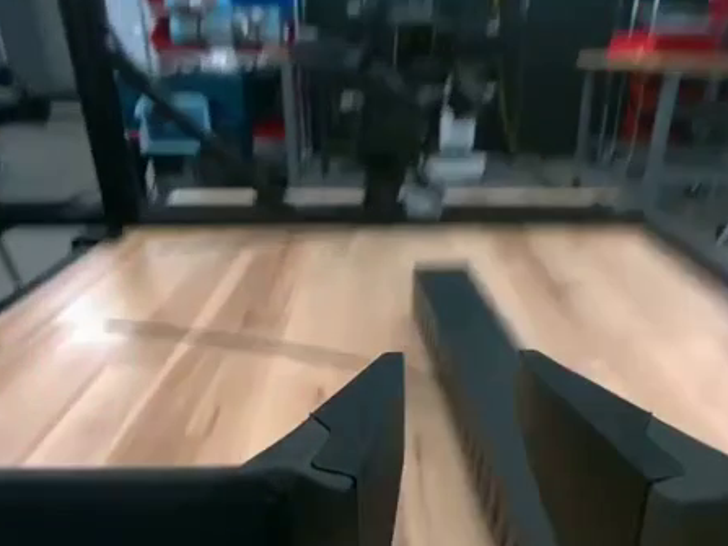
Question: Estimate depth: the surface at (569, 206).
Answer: The distance between the lens and the surface at (569, 206) is 27.7 inches.

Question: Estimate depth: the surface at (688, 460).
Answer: The distance between the lens and the surface at (688, 460) is 2.3 inches.

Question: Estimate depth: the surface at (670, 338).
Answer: The distance between the lens and the surface at (670, 338) is 15.0 inches.

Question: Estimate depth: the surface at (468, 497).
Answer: The distance between the lens and the surface at (468, 497) is 9.6 inches.

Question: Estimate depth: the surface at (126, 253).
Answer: The distance between the lens and the surface at (126, 253) is 25.5 inches.

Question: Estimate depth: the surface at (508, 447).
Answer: The distance between the lens and the surface at (508, 447) is 10.2 inches.

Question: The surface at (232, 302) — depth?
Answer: The depth of the surface at (232, 302) is 19.4 inches.

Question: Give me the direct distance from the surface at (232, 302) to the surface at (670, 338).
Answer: The surface at (232, 302) and the surface at (670, 338) sit about 14.6 inches from each other.

